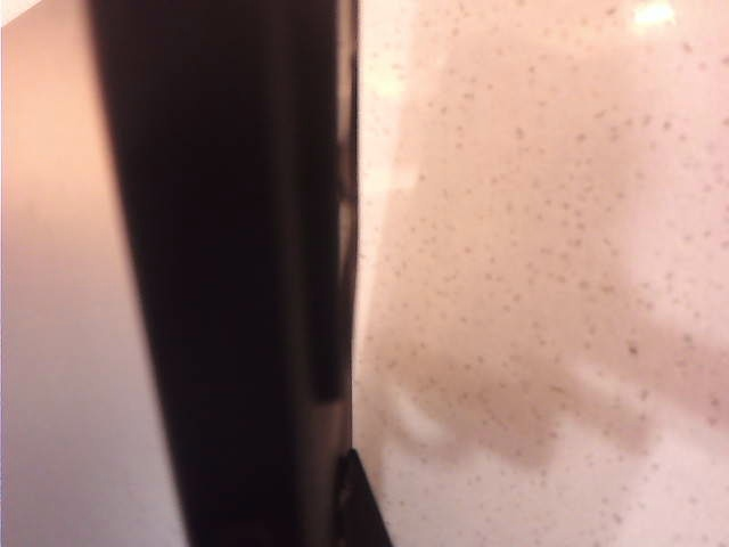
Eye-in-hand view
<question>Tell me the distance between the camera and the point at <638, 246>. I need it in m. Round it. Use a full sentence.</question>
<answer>The point at <638, 246> is at a depth of 0.09m.</answer>
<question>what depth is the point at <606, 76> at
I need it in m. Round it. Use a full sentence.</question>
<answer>The point at <606, 76> sits 0.09m from the camera.</answer>
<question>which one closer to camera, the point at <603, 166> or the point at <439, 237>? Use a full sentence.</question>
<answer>In the depth comparison of the point at <603, 166> and the point at <439, 237>, the closer one is the point at <603, 166>.</answer>
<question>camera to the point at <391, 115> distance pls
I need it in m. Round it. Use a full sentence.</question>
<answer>The picture puts the point at <391, 115> at a depth of 0.11m.</answer>
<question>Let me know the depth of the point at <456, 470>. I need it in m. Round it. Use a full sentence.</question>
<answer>From the lens, the point at <456, 470> is about 0.12m away.</answer>
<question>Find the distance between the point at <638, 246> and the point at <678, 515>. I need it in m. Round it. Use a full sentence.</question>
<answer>Measured in 3D, the distance from the point at <638, 246> to the point at <678, 515> is 0.05m.</answer>
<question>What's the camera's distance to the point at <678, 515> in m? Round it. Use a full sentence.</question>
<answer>In this image, the depth of the point at <678, 515> is roughly 0.09m.</answer>
